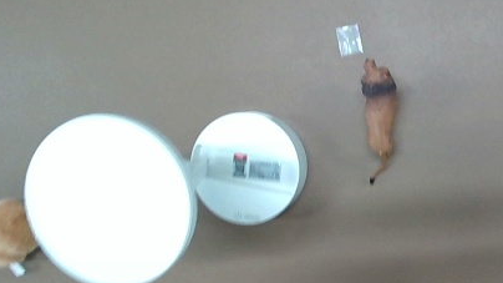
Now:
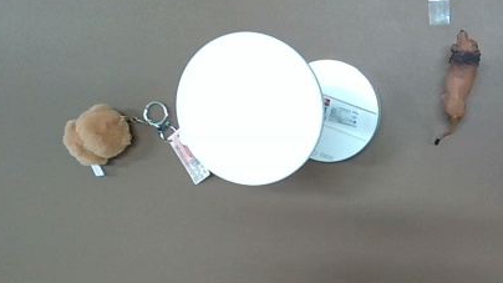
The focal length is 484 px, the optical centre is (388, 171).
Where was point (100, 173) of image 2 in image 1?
[20, 272]
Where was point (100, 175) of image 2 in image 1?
[20, 273]
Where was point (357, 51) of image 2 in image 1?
[270, 97]
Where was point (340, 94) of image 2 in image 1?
[256, 148]
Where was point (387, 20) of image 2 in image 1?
[296, 58]
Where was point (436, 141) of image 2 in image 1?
[371, 180]
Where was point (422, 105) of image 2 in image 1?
[349, 143]
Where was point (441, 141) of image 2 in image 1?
[376, 179]
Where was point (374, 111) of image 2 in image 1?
[295, 160]
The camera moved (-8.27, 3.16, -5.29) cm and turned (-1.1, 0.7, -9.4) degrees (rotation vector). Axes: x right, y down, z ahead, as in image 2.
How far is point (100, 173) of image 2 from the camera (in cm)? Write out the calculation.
In image 1: (20, 272)
Lens distortion: small
Corrected for the turn = (20, 272) rotated by (1.1, -0.7, 9.4) degrees = (1, 201)
Disparity in x = 1 - 100 = -99 px
Pixels from centre = 1 - 388 = -387 px
Depth = (focal length · move right - pixels from centre · move ahead) / disparity = (484 · (-8.27) - (-387) · (-5.29)) / (-99) = (-4002.68 - 2047.23) / (-99) = -6049.91 / (-99) = 61.1 cm
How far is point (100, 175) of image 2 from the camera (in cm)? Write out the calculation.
In image 1: (20, 273)
Lens distortion: too large to triangulate
Depth by eye ≈ 61.5 cm
